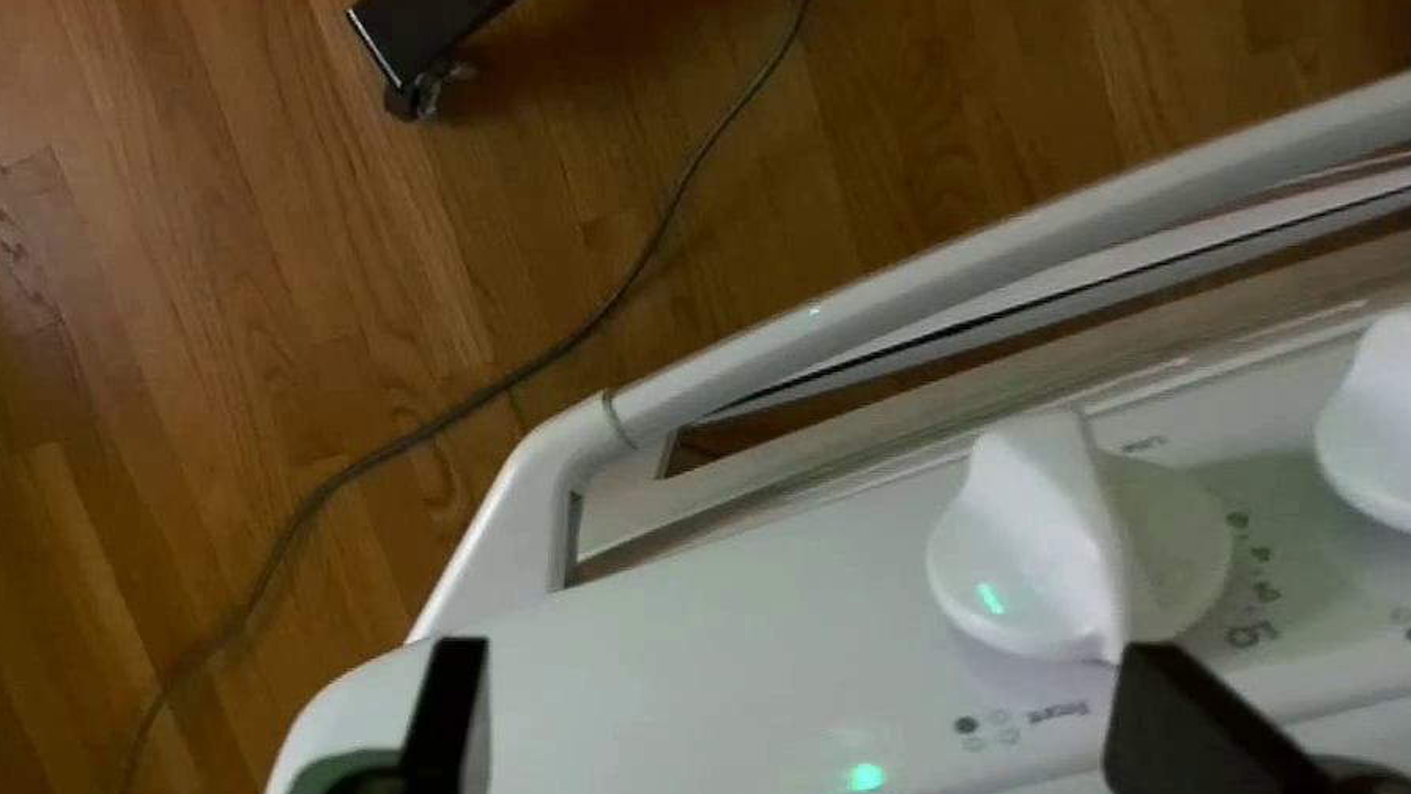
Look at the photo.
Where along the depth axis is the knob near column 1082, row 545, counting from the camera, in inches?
7.5

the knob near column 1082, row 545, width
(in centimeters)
4.6

